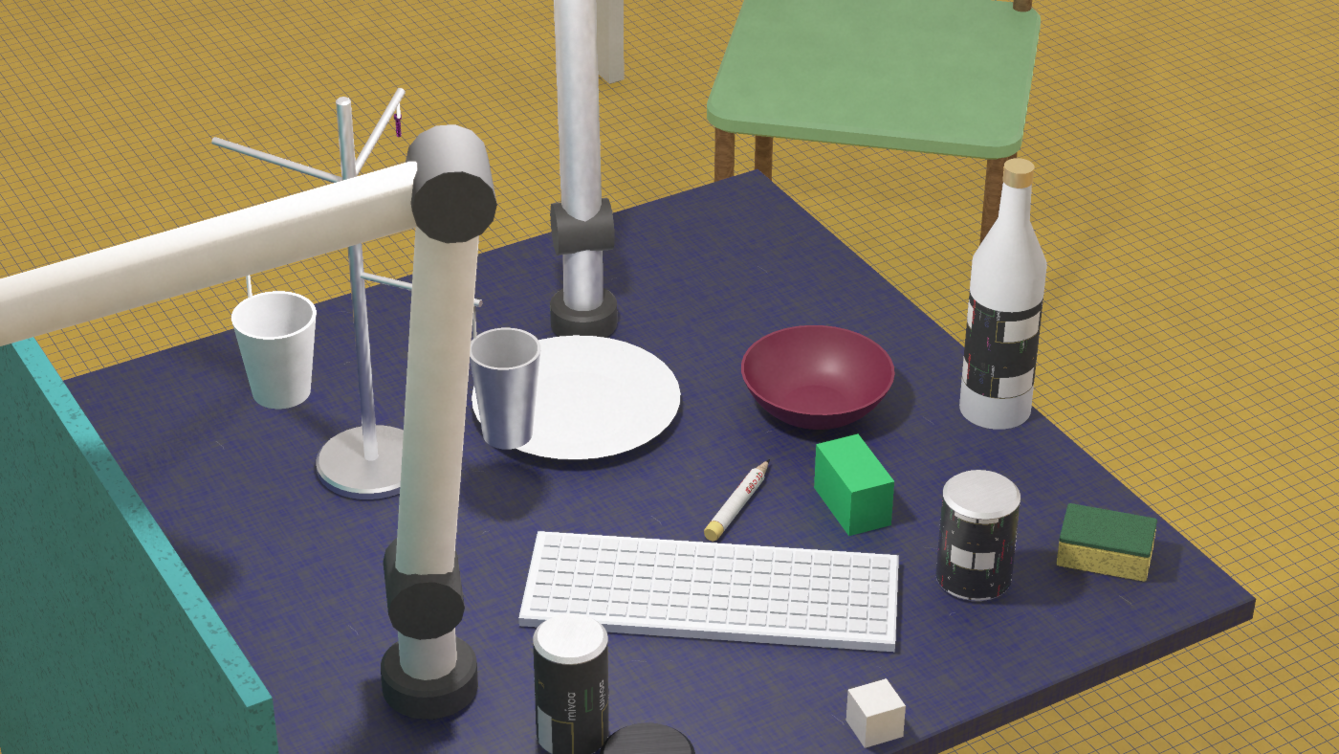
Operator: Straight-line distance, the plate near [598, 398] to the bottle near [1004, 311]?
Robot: Around 45 centimetres
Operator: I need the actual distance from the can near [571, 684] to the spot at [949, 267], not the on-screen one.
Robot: Around 195 centimetres
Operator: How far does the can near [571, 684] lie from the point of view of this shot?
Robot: Around 226 centimetres
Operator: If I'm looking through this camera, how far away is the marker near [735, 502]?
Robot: Around 259 centimetres
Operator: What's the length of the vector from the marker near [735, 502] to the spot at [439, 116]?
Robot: Around 201 centimetres
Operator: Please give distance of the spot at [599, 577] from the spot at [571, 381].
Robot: Around 34 centimetres
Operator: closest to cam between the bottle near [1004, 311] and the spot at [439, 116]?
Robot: The bottle near [1004, 311]
